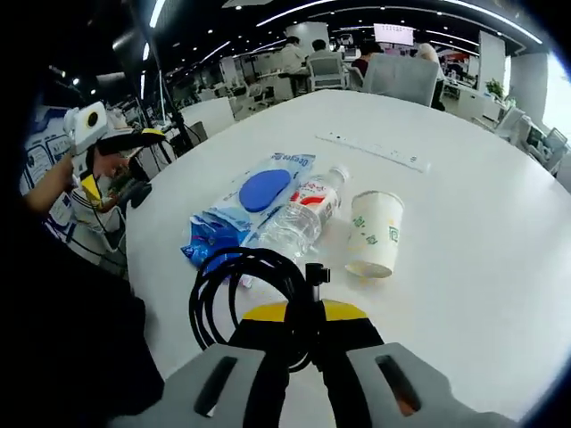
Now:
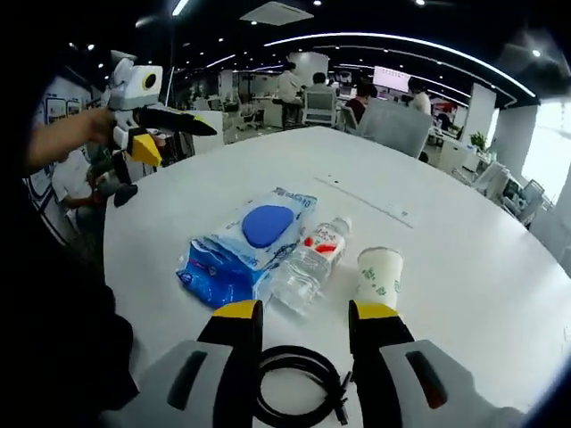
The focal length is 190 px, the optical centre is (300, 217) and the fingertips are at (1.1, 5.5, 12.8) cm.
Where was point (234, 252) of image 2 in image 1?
[229, 220]
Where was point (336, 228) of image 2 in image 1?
[329, 180]
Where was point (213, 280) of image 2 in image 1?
[212, 249]
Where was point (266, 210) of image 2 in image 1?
[262, 176]
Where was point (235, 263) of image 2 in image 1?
[230, 229]
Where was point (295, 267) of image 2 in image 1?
[281, 223]
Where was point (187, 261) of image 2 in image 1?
[190, 237]
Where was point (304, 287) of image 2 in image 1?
[291, 243]
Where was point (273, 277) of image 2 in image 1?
[260, 237]
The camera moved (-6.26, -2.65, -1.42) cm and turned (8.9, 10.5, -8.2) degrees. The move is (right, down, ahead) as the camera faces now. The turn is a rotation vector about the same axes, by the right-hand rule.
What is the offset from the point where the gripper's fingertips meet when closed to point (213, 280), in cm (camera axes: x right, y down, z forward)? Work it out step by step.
In image 1: (212, 249)
Lens distortion: noticeable, but triangulation still works here
With the camera's turn undone = (212, 249) rotated by (-8.9, -10.5, 8.2) degrees = (154, 268)
Shift in x = 154 - 213 = -59 px
Pixels from centre = 154 - 300 = -146 px
Depth = (focal length × move right - pixels from centre × move ahead) / shift = (190 × (-6.26) - (-146) × (-1.42)) / (-59) = (-1189.4 - 207.32) / (-59) = -1396.72 / (-59) = 23.7 cm
Right of the camera ≈ -12.3 cm
Down from the camera ≈ 8.8 cm
Offset = (right, down, depth) - fingertips = (-12.3, 8.8, 23.7) - (1.1, 5.5, 12.8) = (-13.4, 3.3, 10.9) cm
If I closed now, would that point be between the fingertips? no
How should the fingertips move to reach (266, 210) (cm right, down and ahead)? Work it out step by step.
In image 1: (262, 176)
Lens distortion: small
With the camera's turn undone = (262, 176) rotated by (-8.9, -10.5, 8.2) degrees = (230, 197)
Shift in x = 230 - 266 = -36 px
Pixels from centre = 230 - 300 = -70 px
Depth = (focal length × move right - pixels from centre × move ahead) / shift = (190 × (-6.26) - (-70) × (-1.42)) / (-36) = (-1189.4 - 99.4) / (-36) = -1288.8 / (-36) = 35.8 cm
Right of the camera ≈ -6.6 cm
Down from the camera ≈ -1.4 cm
Offset = (right, down, depth) - fingertips = (-6.6, -1.4, 35.8) - (1.1, 5.5, 12.8) = (-7.7, -6.9, 23.0) cm
If I closed now, would that point be between the fingertips? no
